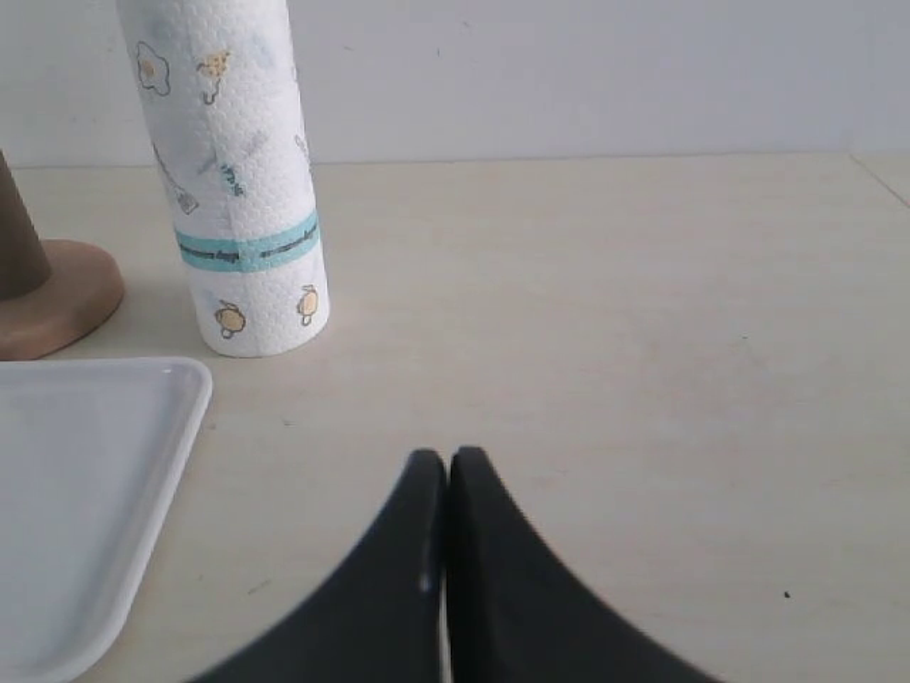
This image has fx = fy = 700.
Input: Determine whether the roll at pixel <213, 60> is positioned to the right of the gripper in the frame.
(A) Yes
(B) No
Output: (B)
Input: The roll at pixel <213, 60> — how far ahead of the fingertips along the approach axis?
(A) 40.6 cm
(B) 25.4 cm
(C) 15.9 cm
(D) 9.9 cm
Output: (B)
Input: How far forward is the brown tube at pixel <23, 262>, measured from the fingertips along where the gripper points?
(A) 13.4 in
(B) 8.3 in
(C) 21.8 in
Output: (A)
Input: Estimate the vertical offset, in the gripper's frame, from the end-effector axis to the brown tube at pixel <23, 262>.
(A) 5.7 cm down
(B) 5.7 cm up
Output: (A)
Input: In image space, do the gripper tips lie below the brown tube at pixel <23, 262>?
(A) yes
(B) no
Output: (A)
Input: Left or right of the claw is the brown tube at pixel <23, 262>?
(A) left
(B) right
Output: (A)
